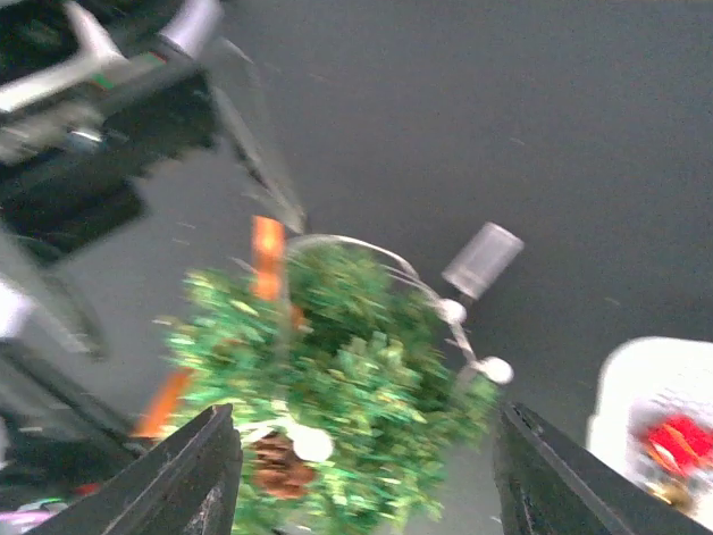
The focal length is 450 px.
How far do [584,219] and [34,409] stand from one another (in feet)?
2.296

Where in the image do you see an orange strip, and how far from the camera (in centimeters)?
[268, 256], 24.1 centimeters

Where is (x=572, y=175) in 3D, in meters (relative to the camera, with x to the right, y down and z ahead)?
(0.228, -0.097, 0.467)

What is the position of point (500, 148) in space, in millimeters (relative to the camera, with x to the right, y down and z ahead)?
(162, -135, 504)

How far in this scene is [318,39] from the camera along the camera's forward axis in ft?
2.161

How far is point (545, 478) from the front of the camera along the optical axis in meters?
0.068

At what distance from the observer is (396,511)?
0.742 feet

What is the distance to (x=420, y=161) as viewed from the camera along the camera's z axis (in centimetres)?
52.9

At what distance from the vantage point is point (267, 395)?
205 millimetres

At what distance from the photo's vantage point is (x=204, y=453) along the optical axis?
7.4 centimetres

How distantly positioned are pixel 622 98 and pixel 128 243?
0.647 m

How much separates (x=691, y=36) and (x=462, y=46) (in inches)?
9.71

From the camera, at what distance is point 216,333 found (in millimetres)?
208

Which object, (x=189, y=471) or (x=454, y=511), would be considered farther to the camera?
(x=454, y=511)

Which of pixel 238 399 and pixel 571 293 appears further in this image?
pixel 571 293

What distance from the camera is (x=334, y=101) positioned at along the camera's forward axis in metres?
0.604

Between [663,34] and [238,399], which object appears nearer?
[238,399]

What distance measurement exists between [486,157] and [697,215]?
20.9 centimetres

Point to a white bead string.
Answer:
(453, 307)

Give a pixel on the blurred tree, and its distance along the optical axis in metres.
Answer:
[345, 382], 0.213 metres
